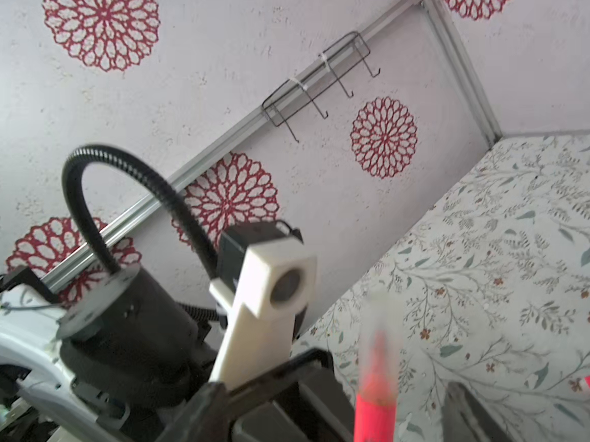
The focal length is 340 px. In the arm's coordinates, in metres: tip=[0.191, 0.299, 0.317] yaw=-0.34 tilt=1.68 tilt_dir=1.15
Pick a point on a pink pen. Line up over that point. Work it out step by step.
Pink pen: at (367, 438)
Spot straight below the gripper: below the image
Error right in the image ≈ -0.011 m
Error up in the image ≈ 0.018 m
Image right, in the arm's axes = (cos(yaw), sin(yaw)) = (cos(-0.34), sin(-0.34)) = (0.943, -0.333)
Image up, in the arm's axes = (-sin(yaw), cos(yaw)) = (0.333, 0.943)
Move = error right × image right + error up × image up = -0.011 × (0.943, -0.333) + 0.018 × (0.333, 0.943) = (-0.004, 0.021) m
Target = tip + move = (0.191, 0.299) + (-0.004, 0.021) = (0.187, 0.320) m
Distance to move = √((-0.004)² + 0.021²) = 0.021 m
Lined up already (within 0.02 m)? 0.021 ≥ 0.02, so no
